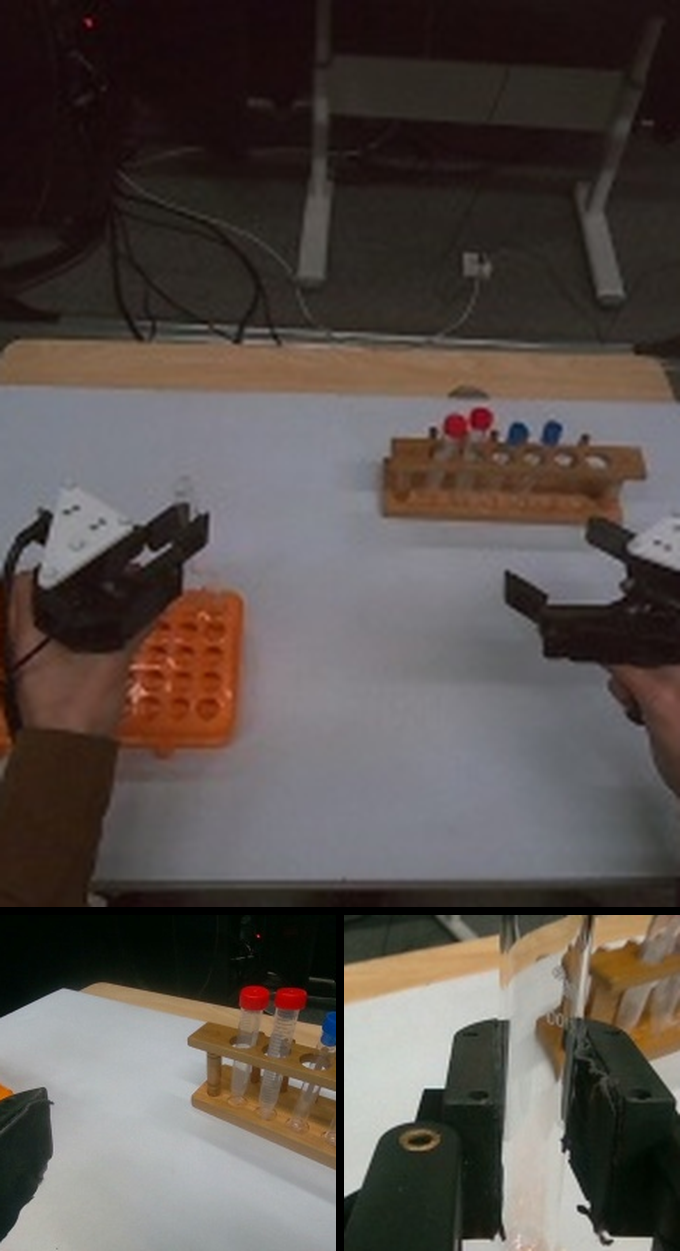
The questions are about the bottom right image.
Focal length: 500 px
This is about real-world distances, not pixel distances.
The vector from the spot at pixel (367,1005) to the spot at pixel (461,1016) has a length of 7.9 cm.
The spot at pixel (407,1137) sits 7.3 cm from the camera.
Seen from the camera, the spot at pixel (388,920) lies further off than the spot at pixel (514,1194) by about 183.7 cm.
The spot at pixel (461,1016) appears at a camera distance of 40.9 cm.
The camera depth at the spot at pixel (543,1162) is 9.0 cm.
